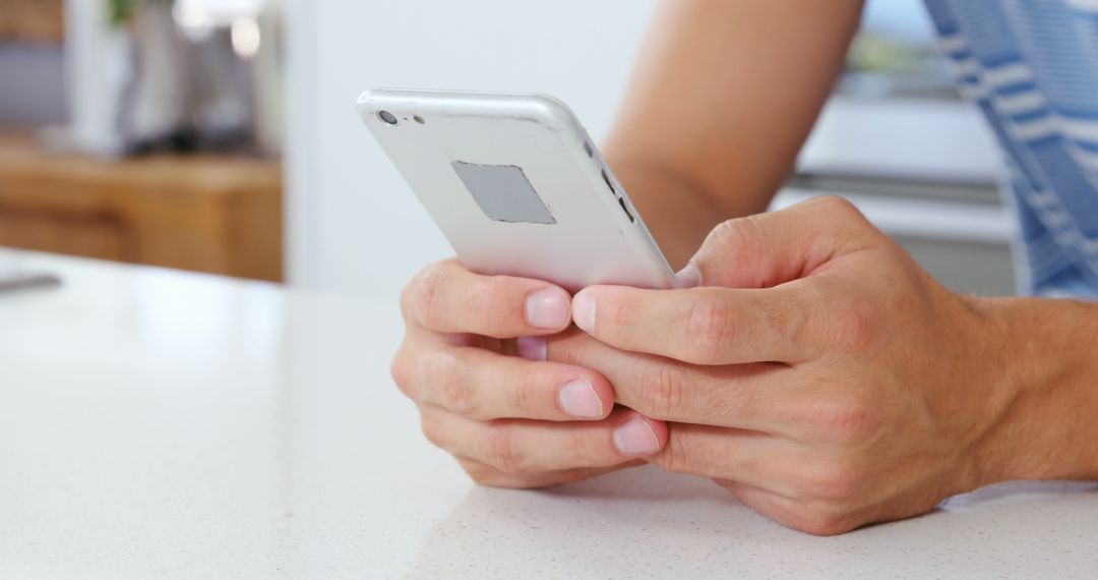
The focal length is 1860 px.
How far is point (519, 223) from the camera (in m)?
0.624
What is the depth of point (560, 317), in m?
0.634
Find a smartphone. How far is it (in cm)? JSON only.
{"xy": [516, 185], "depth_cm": 60.6}
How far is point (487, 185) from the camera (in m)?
0.614
